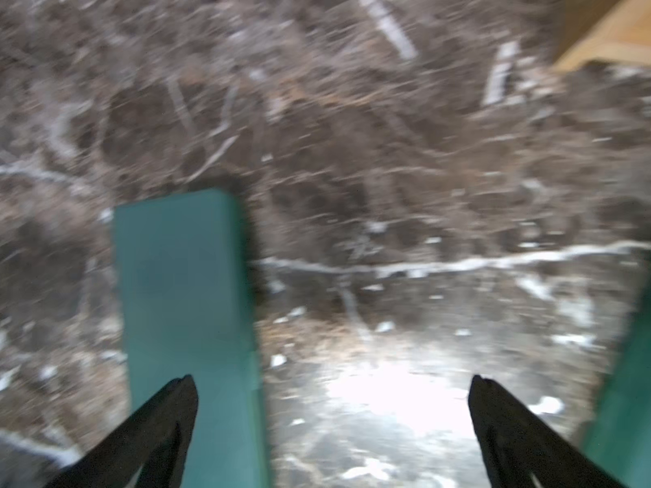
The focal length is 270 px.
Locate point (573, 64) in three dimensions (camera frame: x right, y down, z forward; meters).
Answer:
(0.142, -0.096, 0.147)

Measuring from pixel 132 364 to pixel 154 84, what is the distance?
166 millimetres

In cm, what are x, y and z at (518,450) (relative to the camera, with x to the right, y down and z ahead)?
(5.3, 5.3, 7.3)

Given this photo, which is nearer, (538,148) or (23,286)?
(538,148)

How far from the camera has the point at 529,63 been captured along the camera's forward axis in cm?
15.6

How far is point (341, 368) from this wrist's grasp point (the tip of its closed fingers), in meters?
0.075

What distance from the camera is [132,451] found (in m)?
0.068

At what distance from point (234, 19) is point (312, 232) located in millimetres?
143

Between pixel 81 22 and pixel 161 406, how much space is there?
253mm

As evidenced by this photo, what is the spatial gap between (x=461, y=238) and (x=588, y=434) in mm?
123

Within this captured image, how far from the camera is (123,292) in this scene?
0.159m

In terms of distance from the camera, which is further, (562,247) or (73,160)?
(73,160)

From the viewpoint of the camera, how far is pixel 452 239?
6.31 inches

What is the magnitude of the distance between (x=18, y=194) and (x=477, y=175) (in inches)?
12.07

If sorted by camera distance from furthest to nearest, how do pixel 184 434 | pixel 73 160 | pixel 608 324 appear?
pixel 73 160, pixel 608 324, pixel 184 434

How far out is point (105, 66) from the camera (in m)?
0.193

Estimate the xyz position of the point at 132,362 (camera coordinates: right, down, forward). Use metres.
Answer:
(-0.105, 0.061, 0.157)

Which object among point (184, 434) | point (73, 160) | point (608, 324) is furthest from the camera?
point (73, 160)

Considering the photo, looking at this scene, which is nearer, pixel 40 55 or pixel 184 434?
pixel 184 434

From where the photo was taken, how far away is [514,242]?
0.156 meters

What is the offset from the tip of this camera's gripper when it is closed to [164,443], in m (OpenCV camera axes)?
(-0.051, 0.005, -0.014)

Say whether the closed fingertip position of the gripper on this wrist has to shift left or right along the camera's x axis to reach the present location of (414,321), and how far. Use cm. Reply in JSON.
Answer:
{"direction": "right", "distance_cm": 4.9}

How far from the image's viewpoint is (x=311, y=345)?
0.170 m

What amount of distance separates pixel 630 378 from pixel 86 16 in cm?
39.6

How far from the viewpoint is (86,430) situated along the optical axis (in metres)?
0.189

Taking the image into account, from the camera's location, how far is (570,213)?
15.2 cm

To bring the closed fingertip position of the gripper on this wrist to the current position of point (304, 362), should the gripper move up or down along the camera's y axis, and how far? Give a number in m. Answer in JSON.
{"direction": "down", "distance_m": 0.020}
